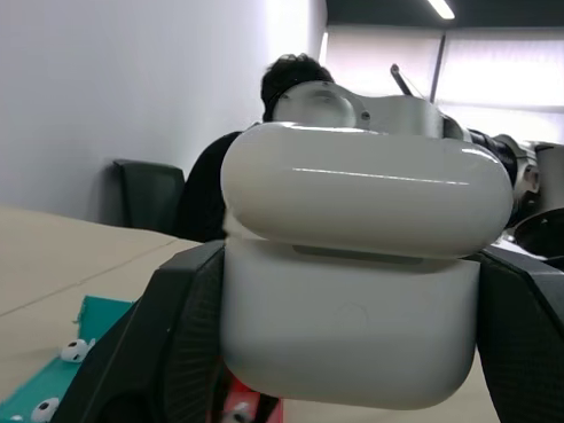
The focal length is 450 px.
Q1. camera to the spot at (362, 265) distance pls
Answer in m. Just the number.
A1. 0.083

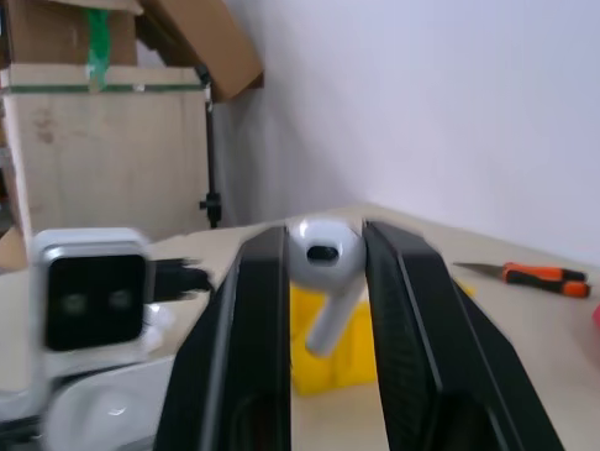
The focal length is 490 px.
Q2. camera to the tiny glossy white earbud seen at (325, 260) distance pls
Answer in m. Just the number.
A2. 0.100

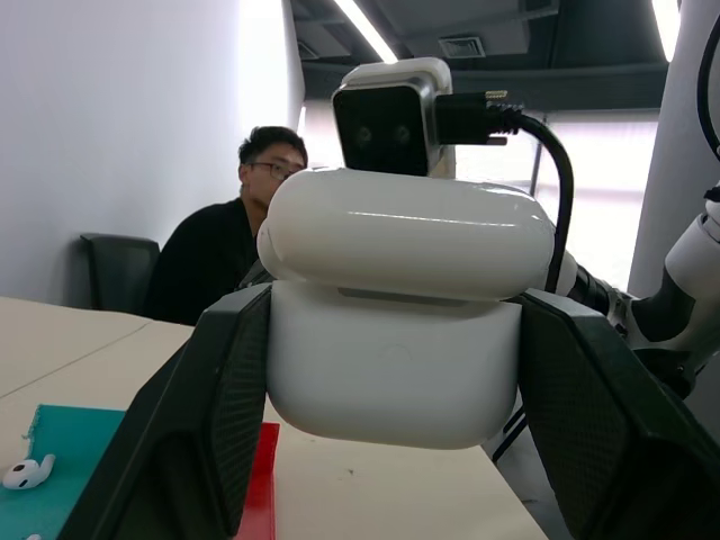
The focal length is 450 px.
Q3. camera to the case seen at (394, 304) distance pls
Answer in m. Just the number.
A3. 0.087

